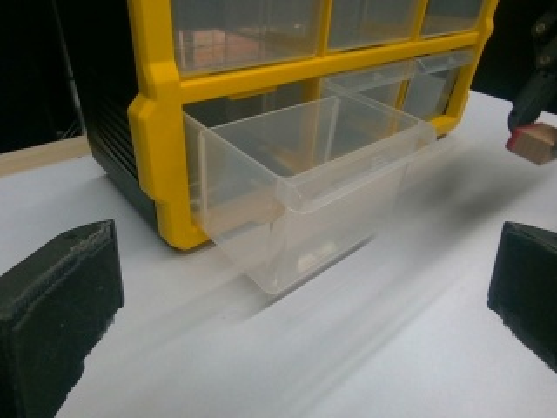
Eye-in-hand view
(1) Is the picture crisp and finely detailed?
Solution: No, it looks rather soft and grainy, with little fine detail.
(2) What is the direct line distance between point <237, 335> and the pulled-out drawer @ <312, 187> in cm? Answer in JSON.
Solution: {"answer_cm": 10.5}
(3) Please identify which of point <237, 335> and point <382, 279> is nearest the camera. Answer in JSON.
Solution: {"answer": "point <237, 335>"}
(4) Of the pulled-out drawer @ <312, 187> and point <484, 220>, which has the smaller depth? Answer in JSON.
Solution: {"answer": "pulled-out drawer @ <312, 187>"}
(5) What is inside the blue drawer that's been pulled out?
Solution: The pulled-out drawer isn't blue; it's clear and see-through.
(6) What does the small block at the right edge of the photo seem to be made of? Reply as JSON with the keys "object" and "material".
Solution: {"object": "small block", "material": "wood"}
